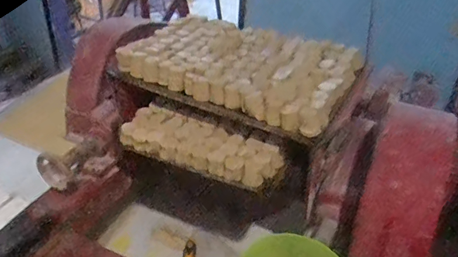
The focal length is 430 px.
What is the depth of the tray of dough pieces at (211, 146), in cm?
82.1
